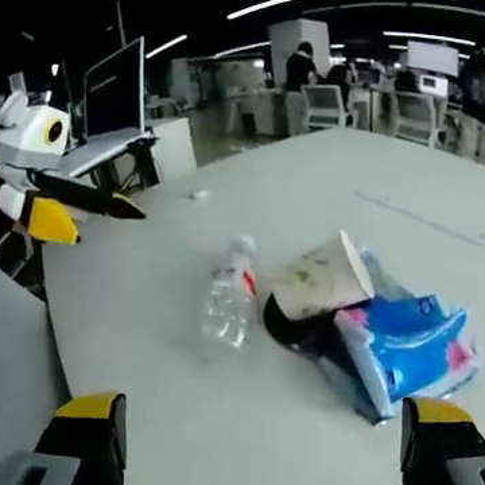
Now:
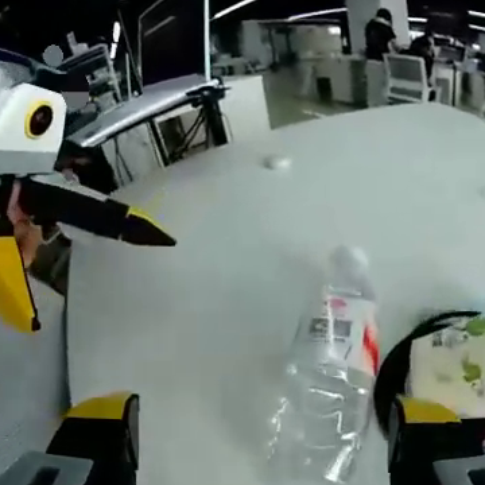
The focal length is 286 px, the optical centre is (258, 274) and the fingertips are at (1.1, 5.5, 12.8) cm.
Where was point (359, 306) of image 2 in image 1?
[241, 260]
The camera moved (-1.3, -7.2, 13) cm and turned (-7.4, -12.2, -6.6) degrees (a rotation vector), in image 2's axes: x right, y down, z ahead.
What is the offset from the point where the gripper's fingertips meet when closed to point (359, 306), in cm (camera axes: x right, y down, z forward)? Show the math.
Match in image 1: (241, 260)
Lens distortion: small
With the camera's turn undone = (241, 260) rotated by (7.4, 12.2, 6.6) degrees = (306, 224)
Parallax in y = 224 - 306 = -82 px
Pixels from centre = 224 - 274 = -50 px
Depth = (focal length * move down - pixels from centre * move ahead) / parallax = (286 * (-7.2) - (-50) * 13) / (-82) = (-2059.2 - (-650)) / (-82) = -1409.2 / (-82) = 17.2 cm
Right of the camera: about 6.4 cm
Down from the camera: about 2.0 cm
From the fingertips = (right, down, depth) - fingertips = (6.4, 2.0, 17.2) - (1.1, 5.5, 12.8) = (5.3, -3.5, 4.4) cm
Is that point where the fingertips would close? no
